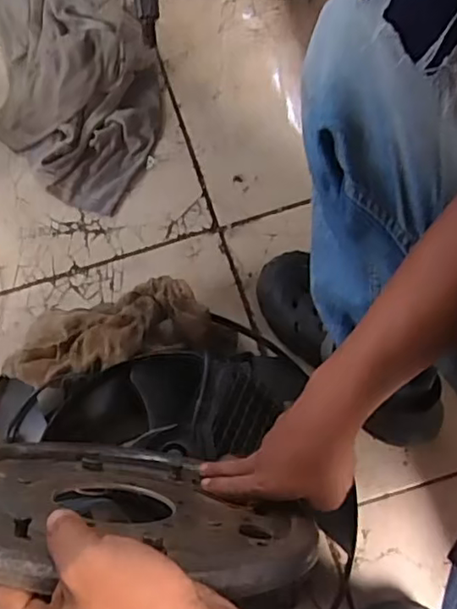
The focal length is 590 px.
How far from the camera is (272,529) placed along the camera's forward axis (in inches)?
17.12

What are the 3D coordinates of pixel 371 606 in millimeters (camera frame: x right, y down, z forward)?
(162, 343, 661)

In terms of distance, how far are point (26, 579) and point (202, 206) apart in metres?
0.611

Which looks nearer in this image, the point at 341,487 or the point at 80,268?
the point at 341,487

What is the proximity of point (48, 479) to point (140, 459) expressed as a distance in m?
0.110

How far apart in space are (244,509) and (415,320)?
0.664 ft

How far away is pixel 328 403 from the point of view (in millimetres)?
415

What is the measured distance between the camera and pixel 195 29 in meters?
0.898

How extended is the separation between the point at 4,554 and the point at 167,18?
821 millimetres

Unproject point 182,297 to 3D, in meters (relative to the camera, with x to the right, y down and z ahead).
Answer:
(-0.057, -0.008, 0.722)

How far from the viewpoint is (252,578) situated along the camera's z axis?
32.6 cm

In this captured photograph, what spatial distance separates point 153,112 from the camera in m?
0.858

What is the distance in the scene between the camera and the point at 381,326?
41.1cm

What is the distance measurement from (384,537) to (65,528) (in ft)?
1.659

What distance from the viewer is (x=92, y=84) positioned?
2.678ft

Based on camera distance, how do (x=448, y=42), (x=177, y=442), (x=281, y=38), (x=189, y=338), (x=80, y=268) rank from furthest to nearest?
(x=281, y=38)
(x=80, y=268)
(x=189, y=338)
(x=177, y=442)
(x=448, y=42)

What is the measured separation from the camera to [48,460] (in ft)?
1.735

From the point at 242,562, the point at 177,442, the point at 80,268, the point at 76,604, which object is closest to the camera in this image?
the point at 76,604

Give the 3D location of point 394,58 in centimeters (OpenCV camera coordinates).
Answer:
(11.1, -16.5, 42.3)

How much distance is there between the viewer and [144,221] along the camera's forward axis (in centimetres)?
82.5

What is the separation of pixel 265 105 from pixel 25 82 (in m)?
0.348

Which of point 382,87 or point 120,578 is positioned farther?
point 382,87

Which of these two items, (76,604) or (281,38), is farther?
(281,38)
